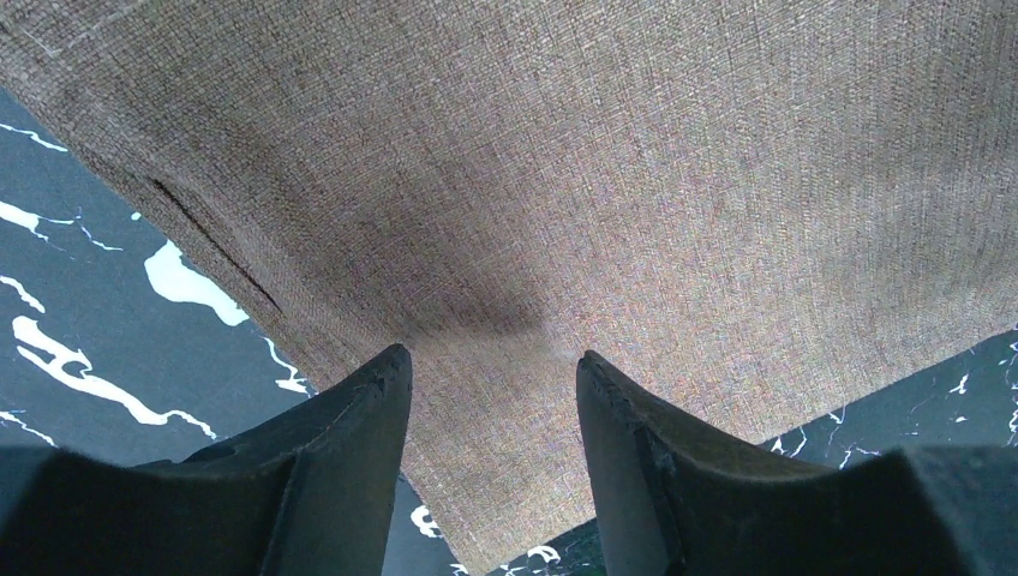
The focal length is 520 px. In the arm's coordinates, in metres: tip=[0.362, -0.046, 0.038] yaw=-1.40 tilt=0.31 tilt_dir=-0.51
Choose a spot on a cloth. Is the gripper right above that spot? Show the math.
Cloth: pixel (687, 186)
Spot straight below the gripper: (478, 309)
Offset right in the image ≈ 0.064 m
Offset up in the image ≈ 0.037 m
Image right, in the arm's axes = (cos(yaw), sin(yaw)) = (cos(-1.40), sin(-1.40)) = (0.170, -0.985)
Image up, in the arm's axes = (-sin(yaw), cos(yaw)) = (0.985, 0.170)
Move = offset right × image right + offset up × image up = 0.064 × (0.170, -0.985) + 0.037 × (0.985, 0.170) = (0.047, -0.057) m
New position = tip + move = (0.362, -0.046) + (0.047, -0.057) = (0.409, -0.103) m
Distance to move = √(0.047² + (-0.057)²) = 0.074 m
Lined up (within 0.02 m)? 0.074 ≥ 0.02, so no
